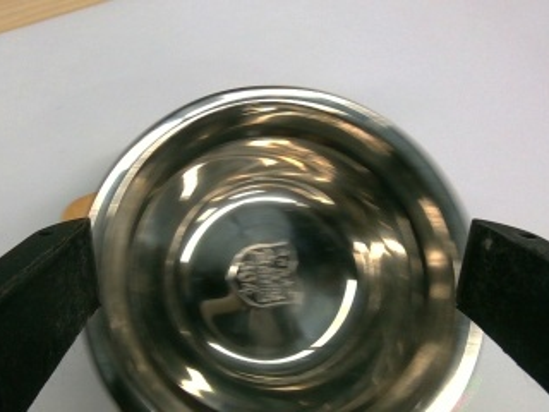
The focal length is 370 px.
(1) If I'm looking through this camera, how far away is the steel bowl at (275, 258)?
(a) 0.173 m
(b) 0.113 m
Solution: (a) 0.173 m
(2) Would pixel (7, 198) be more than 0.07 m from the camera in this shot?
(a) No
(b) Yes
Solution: (b) Yes
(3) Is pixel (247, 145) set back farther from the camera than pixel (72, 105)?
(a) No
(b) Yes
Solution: (a) No
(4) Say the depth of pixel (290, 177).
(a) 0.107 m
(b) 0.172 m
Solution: (b) 0.172 m
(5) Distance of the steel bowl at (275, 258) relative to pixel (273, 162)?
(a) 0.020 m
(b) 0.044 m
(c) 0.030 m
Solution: (b) 0.044 m
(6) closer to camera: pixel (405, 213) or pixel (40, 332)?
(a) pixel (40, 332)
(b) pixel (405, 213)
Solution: (a) pixel (40, 332)
